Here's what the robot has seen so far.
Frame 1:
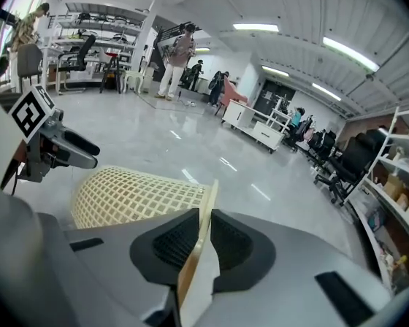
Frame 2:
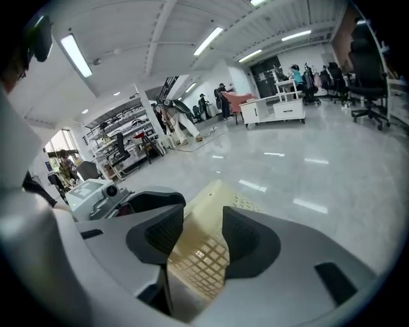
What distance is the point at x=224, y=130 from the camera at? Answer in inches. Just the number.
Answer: 85.2
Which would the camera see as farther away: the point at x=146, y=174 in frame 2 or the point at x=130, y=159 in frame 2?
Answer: point at x=130, y=159 in frame 2
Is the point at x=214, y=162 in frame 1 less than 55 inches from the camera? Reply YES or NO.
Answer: YES.
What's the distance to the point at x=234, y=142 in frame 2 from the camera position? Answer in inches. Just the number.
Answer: 49.2
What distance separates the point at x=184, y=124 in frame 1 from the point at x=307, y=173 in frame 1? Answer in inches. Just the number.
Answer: 84.6
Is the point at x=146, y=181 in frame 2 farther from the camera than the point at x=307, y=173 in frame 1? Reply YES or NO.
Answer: NO.
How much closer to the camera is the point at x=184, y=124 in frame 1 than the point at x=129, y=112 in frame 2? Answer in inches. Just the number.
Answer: 40.3
